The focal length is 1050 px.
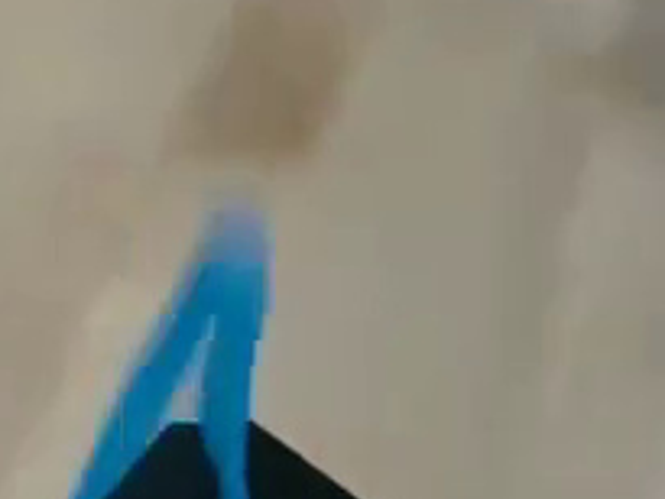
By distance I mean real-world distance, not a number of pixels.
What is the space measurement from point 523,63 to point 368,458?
174 millimetres

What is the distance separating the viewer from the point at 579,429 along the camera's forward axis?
0.362 meters

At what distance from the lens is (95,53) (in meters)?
0.361

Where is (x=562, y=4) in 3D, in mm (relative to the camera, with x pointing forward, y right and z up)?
(447, 86, 96)

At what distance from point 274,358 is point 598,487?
0.110 meters

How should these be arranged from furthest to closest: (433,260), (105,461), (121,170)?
(433,260) > (121,170) > (105,461)

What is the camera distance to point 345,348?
1.132 feet

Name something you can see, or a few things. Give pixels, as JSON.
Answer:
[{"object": "pinched blue band", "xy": [228, 328]}]

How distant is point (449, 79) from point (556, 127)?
0.043 m

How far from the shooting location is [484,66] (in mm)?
419

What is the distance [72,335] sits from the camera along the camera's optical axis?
31.4 centimetres

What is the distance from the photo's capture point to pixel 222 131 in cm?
36.6

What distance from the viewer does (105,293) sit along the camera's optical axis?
32.4 centimetres

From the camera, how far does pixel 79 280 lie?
0.322 meters

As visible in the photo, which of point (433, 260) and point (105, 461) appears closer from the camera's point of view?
point (105, 461)

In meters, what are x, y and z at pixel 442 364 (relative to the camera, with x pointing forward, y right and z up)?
(0.355, 0.033, -0.037)

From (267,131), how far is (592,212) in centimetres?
12.0
